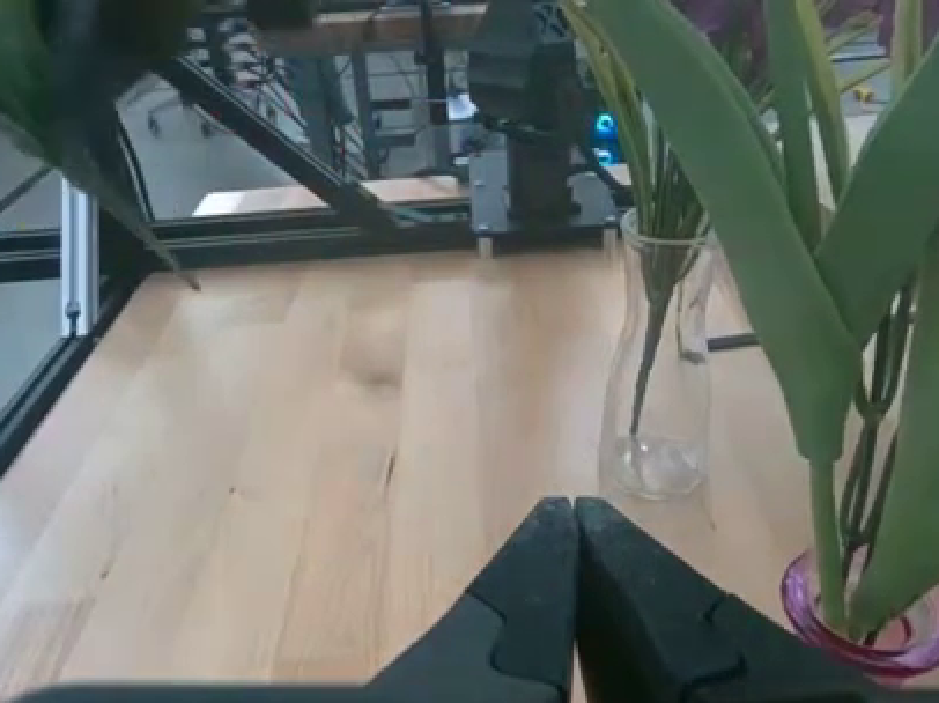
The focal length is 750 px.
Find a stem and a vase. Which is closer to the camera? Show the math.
Stem: pixel (822, 470), depth ≈ 14.2 cm
Vase: pixel (657, 396), depth ≈ 38.8 cm
Depths: 14.2 < 38.8
Answer: stem
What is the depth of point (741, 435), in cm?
43.2
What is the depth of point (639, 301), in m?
0.358
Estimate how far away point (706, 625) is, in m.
0.068
